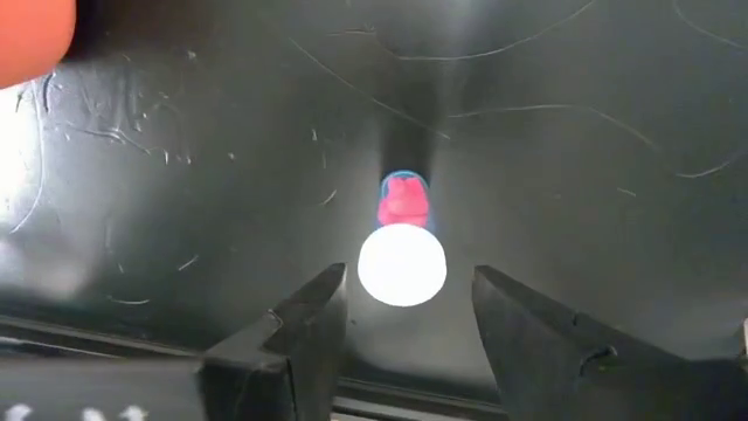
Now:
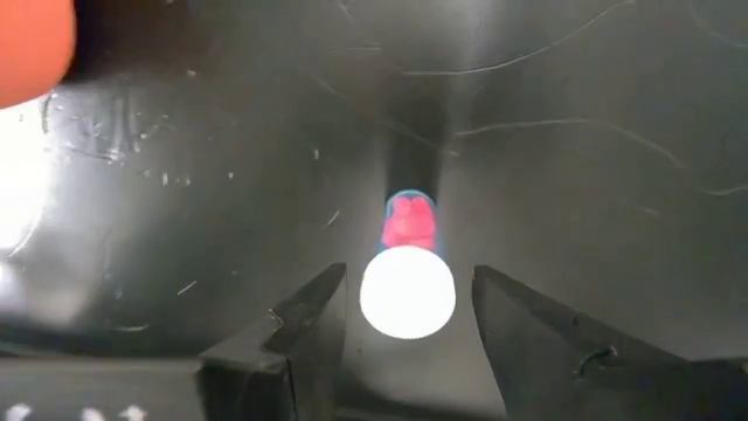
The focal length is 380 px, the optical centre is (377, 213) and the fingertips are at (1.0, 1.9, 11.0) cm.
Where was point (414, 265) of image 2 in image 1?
[408, 243]
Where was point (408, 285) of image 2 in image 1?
[404, 259]
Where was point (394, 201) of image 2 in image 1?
[388, 181]
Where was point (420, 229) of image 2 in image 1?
[413, 208]
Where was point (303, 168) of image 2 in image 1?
[300, 150]
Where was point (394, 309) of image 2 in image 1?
[391, 280]
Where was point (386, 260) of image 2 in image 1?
[382, 237]
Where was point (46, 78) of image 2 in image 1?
[47, 60]
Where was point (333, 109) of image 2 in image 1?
[330, 92]
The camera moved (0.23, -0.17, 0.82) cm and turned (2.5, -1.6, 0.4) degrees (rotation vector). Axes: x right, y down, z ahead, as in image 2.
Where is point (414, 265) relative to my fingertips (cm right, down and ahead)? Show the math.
In image 1: (408, 243)
Lens distortion: small
With the camera's turn undone = (408, 243) rotated by (-2.5, 1.6, -0.4) degrees = (419, 260)
Shift in x = 419 - 414 = 5 px, too small to triangulate
Estimated depth ~ 11.3 cm
Right of the camera = (x - centre x) * depth / focal length = (414 - 377) * 11.3 / 380 = 1.1 cm
Down from the camera = (y - centre y) * depth / focal length = (265 - 213) * 11.3 / 380 = 1.5 cm
From the fingertips = (right, down, depth) - fingertips = (1.1, 1.5, 11.3) - (1.0, 1.9, 11.0) = (0.1, -0.4, 0.3) cm
Is that point where the fingertips would close? yes
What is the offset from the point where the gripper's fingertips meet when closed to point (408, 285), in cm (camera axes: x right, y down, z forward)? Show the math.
In image 1: (404, 259)
Lens distortion: small
With the camera's turn undone = (404, 259) rotated by (-2.5, 1.6, -0.4) degrees = (415, 276)
Shift in y = 276 - 285 = -9 px, too small to triangulate
Estimated depth ~ 11.3 cm
Right of the camera = (x - centre x) * depth / focal length = (408 - 377) * 11.3 / 380 = 0.9 cm
Down from the camera = (y - centre y) * depth / focal length = (285 - 213) * 11.3 / 380 = 2.1 cm
From the fingertips = (right, down, depth) - fingertips = (0.9, 2.1, 11.3) - (1.0, 1.9, 11.0) = (-0.1, 0.2, 0.3) cm
Is that point where the fingertips would close? yes
